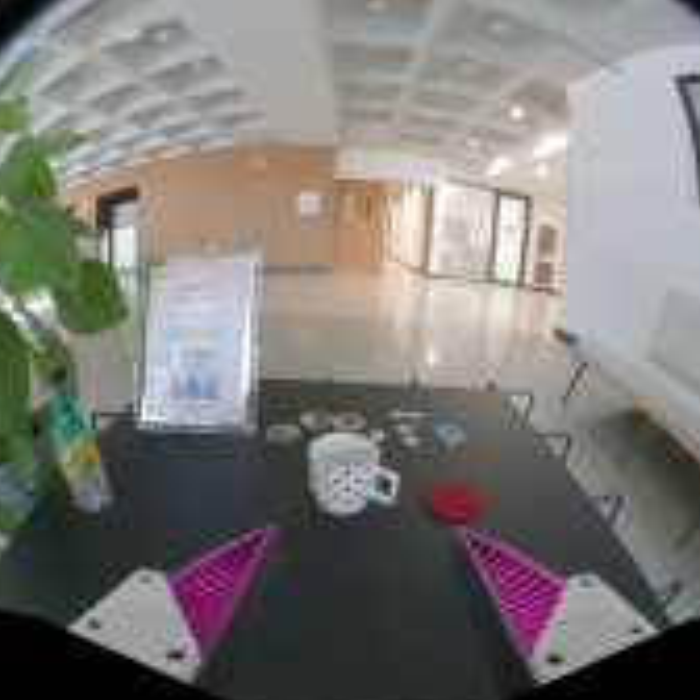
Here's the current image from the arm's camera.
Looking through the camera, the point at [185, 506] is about 0.43 metres away.
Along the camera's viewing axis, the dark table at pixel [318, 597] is 0.31 metres out.
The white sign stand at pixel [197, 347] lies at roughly 0.63 metres from the camera.
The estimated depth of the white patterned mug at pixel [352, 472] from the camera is 0.42 metres.
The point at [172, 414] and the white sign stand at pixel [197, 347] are 0.13 metres apart.
